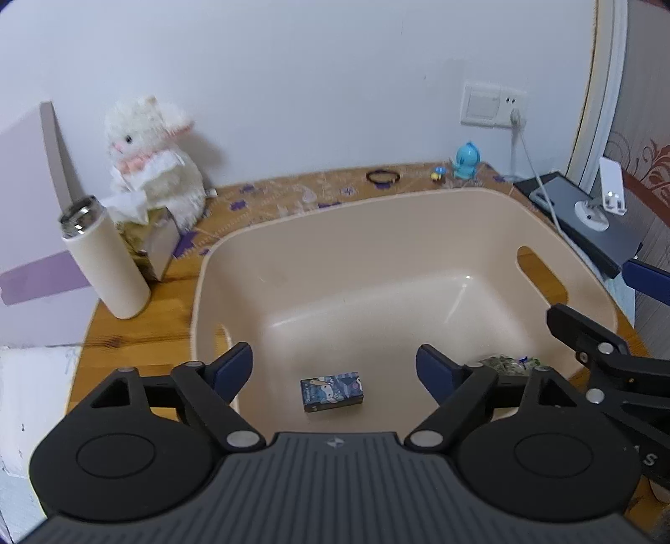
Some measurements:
Q1. The spot at 135,169 — depth? I need it in centimetres. Reply in plain English.
A1. The spot at 135,169 sits about 36.8 cm away.

Q2. Estimate the distance between the camera and the spot at 438,111. I need it in centimetres. Reply in plain English.
A2. About 51.3 cm.

Q3. I need to know: is the spot at 453,150 over 100 cm from the camera? (Y/N)
A3. N.

Q4. How much is the distance from the spot at 438,111 to the spot at 496,88? I need it in centimetres. Reply in plain English.
A4. 14.2 cm or so.

Q5. does the camera sit more than 100 cm from the spot at 364,195
(Y/N)
A5. N.

Q6. The spot at 92,240 is it farther from camera than the spot at 496,88? (Y/N)
A6. N.

Q7. If I'm looking through this camera, how far away is the spot at 418,244? I need it in centimetres. Reply in plain English.
A7. Somewhere near 30.9 cm.

